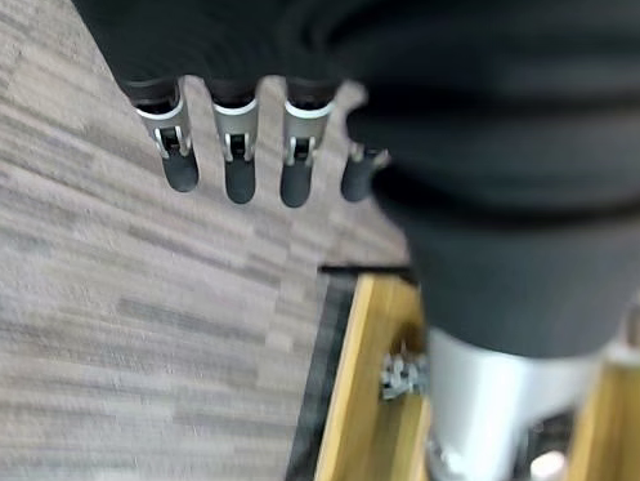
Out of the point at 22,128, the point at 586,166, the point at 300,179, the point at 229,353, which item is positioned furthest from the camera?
the point at 229,353

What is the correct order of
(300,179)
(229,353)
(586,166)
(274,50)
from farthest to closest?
(229,353) → (300,179) → (274,50) → (586,166)

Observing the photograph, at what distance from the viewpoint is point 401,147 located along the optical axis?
2.26 inches

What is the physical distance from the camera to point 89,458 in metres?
0.537

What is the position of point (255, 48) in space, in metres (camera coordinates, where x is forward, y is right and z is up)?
(0.072, -0.011, 0.033)

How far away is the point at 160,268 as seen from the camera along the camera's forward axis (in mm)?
616

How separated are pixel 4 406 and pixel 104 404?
12.2cm

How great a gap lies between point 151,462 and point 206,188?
449mm

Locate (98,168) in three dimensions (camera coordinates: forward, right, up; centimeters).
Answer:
(55.7, -31.4, 10.2)

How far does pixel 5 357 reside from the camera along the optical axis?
0.477 meters

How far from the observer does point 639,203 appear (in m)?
0.047

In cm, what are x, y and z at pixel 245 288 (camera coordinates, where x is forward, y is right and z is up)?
(72.5, -13.8, -8.9)

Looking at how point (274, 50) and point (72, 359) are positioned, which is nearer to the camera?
point (274, 50)

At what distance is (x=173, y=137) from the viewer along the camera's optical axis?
149 mm

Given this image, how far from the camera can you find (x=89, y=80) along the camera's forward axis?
1.807ft

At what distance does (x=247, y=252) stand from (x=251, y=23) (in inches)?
26.74

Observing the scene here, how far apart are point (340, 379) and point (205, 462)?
0.924 feet

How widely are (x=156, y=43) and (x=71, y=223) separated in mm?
557

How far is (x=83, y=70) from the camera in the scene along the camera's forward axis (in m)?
0.546

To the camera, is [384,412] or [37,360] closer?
[37,360]

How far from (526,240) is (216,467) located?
778 millimetres

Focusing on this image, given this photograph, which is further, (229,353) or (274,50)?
(229,353)

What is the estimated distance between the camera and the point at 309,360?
83.4cm
